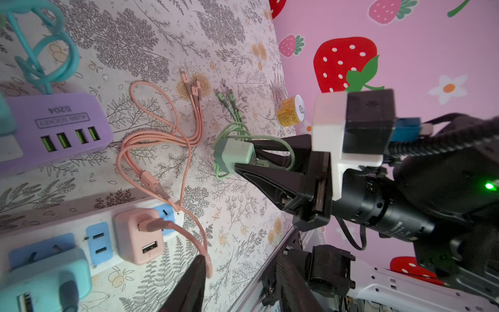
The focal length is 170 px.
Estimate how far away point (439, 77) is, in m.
0.426
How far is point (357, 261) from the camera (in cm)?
35.0
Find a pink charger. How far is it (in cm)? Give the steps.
Pixel: (138, 234)
Opposite edges: (115, 240), (162, 233)
Apparent span = √((162 − 115)² + (240 − 233)²) = 48 px
True span ≈ 4.2 cm
Depth = focal length × true span ÷ apparent span = 170 × 4.2 ÷ 48 = 14.9 cm
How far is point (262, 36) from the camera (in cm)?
51.3
